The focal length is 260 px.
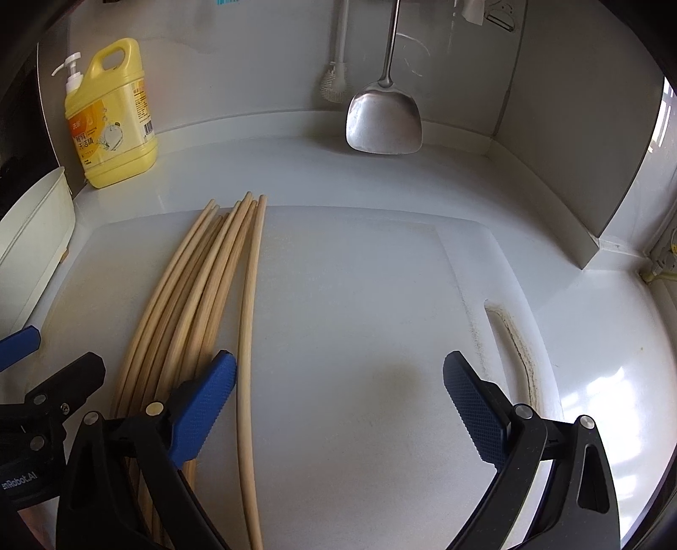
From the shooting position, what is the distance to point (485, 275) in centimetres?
16.8

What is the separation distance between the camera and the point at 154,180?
249 mm

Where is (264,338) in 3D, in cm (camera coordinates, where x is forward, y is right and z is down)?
(12.7, -3.9, 2.5)

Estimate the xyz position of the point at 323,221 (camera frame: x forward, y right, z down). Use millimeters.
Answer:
(186, -12, -50)

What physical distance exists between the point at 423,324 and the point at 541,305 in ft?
0.400

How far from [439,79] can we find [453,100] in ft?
0.140

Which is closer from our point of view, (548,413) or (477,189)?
(548,413)

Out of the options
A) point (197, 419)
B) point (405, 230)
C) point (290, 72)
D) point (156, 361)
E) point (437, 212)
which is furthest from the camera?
point (290, 72)

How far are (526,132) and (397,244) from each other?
1.077 ft

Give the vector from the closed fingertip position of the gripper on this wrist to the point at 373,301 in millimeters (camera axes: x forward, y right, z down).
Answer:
(17, 18, -29)

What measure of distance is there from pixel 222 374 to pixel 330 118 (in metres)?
0.354

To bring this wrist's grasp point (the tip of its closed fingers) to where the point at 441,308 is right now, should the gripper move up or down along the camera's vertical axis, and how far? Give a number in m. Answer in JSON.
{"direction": "up", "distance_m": 0.025}

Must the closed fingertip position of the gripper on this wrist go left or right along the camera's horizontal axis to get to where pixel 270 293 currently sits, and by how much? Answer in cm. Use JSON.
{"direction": "left", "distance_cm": 4.1}

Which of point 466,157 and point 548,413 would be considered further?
point 466,157

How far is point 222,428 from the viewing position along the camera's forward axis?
0.318 feet

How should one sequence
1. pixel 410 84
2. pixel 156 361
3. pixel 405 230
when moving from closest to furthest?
pixel 156 361, pixel 405 230, pixel 410 84

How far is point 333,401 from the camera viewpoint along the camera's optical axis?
0.111 metres

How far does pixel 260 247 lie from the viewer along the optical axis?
16.5 centimetres

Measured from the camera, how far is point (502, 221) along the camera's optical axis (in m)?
0.233

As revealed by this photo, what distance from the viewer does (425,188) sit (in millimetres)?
251

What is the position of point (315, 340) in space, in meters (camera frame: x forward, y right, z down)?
(0.129, -0.012, 0.026)

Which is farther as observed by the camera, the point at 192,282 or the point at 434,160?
the point at 434,160

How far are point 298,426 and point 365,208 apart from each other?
0.163m

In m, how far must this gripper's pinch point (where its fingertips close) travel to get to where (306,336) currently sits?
0.022

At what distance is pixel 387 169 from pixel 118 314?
291 mm

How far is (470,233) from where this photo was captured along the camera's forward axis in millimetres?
195

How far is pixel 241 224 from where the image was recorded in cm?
16.9
